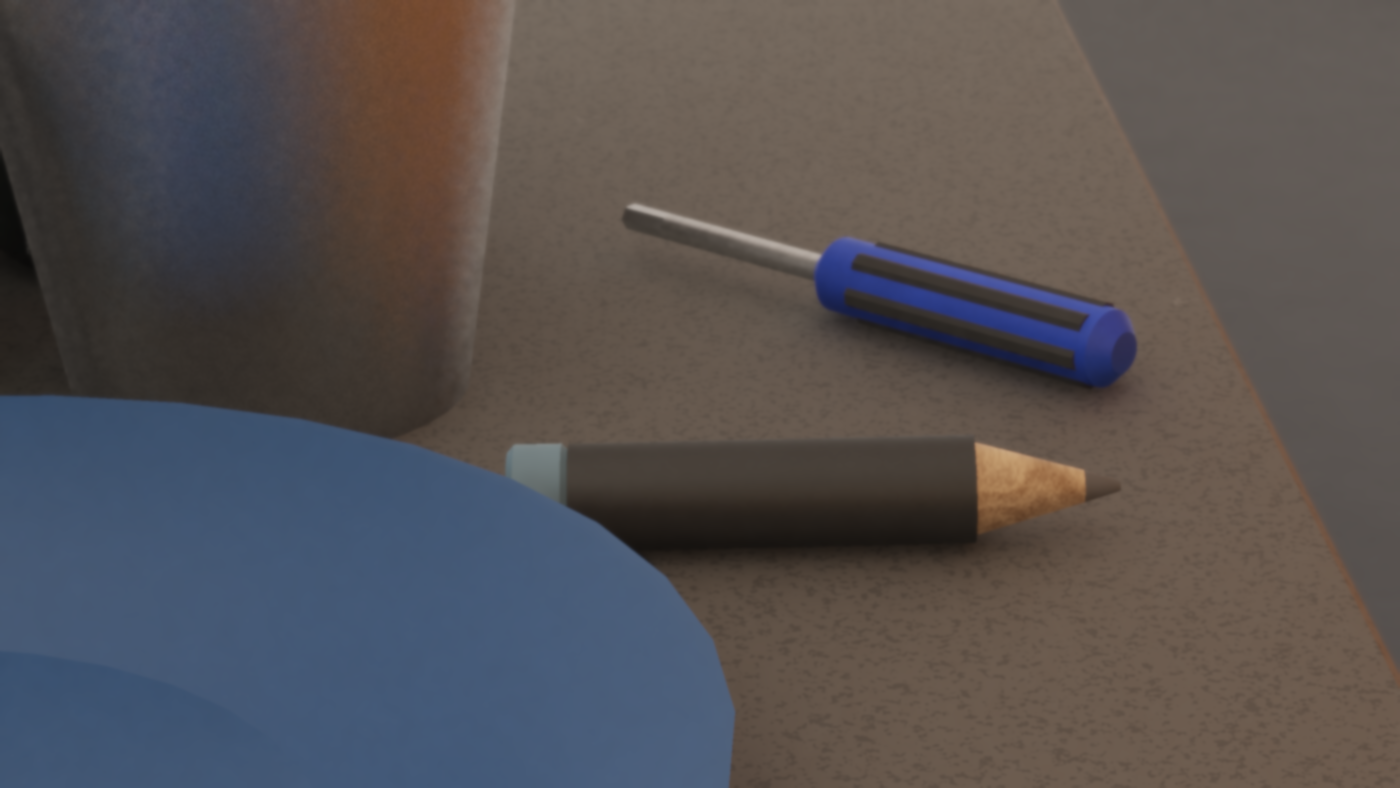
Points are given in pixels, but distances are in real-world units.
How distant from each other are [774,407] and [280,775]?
14.5cm

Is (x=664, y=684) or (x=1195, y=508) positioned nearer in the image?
(x=664, y=684)

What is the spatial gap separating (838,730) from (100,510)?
0.112 meters

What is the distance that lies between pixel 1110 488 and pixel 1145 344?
8.1 centimetres

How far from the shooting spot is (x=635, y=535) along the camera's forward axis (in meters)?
0.491

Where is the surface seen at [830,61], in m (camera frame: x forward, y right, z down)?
(0.736, 0.028, -0.071)

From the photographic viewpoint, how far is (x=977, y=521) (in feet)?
1.606

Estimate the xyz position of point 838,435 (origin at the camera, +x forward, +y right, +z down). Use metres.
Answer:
(0.537, 0.022, 0.006)

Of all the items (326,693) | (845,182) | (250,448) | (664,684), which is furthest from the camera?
(845,182)

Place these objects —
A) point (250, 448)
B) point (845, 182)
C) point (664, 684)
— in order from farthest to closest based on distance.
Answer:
point (845, 182) > point (250, 448) > point (664, 684)

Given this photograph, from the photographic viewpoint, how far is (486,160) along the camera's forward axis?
1.768ft

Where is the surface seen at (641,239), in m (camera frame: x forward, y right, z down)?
(0.629, -0.011, -0.028)

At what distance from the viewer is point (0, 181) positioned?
611 mm

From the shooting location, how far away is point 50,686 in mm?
453

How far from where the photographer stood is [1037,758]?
43.4cm

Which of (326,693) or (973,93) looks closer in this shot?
(326,693)

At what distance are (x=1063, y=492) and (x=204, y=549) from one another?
122 mm

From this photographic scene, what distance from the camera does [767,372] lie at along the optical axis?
564 millimetres

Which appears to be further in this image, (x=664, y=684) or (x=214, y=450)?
(x=214, y=450)

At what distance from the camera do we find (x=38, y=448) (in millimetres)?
493

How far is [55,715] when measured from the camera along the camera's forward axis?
1.458 ft

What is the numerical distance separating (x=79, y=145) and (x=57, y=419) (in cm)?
4.3

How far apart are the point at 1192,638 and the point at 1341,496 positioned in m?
2.049
